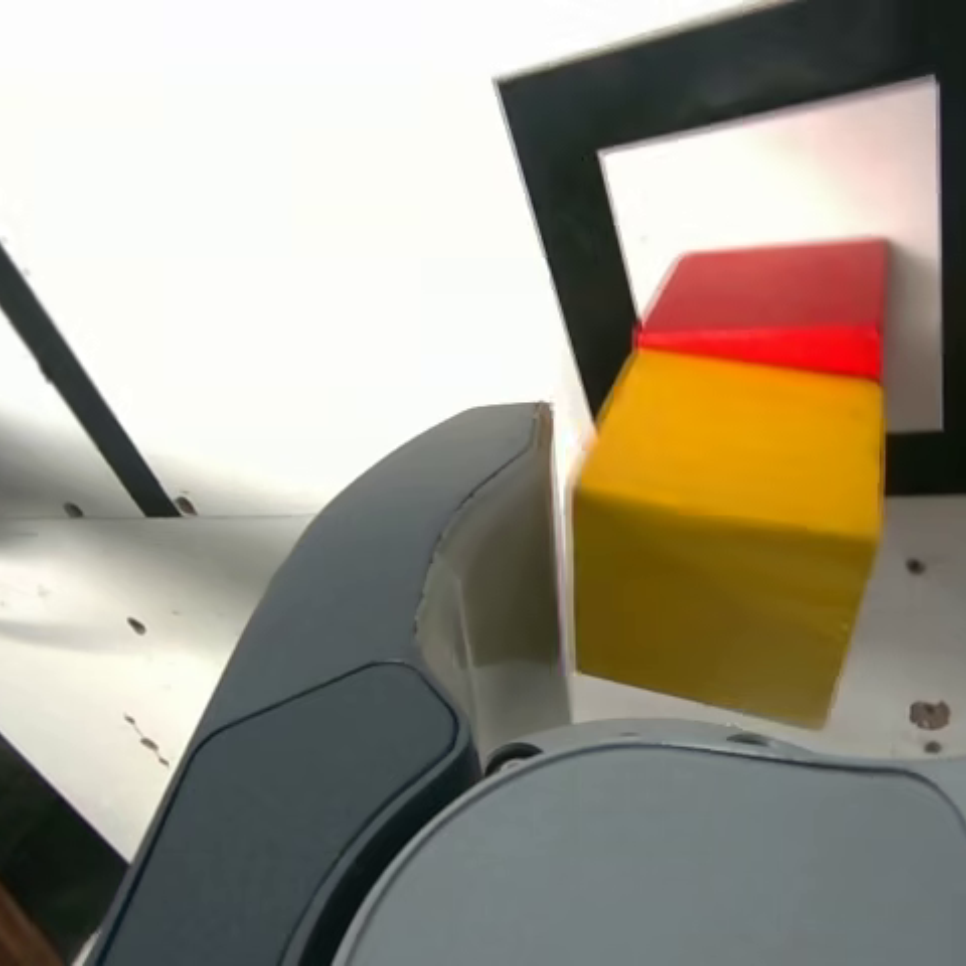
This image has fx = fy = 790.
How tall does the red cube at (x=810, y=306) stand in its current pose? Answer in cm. 4.0
